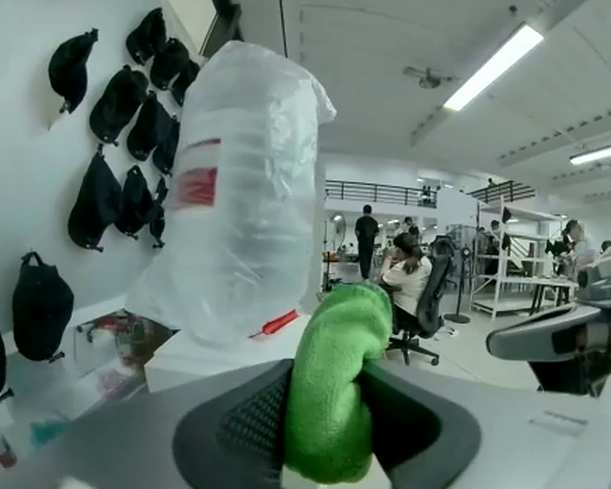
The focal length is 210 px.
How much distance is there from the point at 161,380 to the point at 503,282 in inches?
159.41

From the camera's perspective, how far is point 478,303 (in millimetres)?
2799

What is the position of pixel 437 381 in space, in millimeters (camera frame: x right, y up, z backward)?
(52, -55, -65)

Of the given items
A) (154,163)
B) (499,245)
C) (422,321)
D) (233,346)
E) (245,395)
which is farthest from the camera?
(499,245)

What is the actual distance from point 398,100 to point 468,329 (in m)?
3.143

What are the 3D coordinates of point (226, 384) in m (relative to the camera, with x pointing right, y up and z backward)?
(-0.033, -0.056, -0.073)

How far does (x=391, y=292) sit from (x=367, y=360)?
66.51 inches

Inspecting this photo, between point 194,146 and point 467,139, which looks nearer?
point 194,146

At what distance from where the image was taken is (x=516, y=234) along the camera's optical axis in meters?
2.552

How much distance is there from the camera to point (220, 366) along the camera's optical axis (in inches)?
10.58

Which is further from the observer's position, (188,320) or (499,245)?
(499,245)

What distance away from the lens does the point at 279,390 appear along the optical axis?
0.275 ft

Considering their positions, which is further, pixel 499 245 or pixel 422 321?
pixel 499 245

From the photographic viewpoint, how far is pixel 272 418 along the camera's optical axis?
0.079 m

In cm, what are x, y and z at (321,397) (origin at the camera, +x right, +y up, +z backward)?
(0.6, -6.7, -8.0)

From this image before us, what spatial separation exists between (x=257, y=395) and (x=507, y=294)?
4.492 m

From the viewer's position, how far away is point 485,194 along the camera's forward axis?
3.656 meters

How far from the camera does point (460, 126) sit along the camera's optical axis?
2.454 metres

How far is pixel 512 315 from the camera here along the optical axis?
2.404m

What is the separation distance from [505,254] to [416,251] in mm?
2432

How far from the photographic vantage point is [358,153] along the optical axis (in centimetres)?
374.9

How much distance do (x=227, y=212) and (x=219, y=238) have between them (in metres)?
0.036

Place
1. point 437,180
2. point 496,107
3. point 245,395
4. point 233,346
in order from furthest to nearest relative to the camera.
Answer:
1. point 437,180
2. point 496,107
3. point 233,346
4. point 245,395
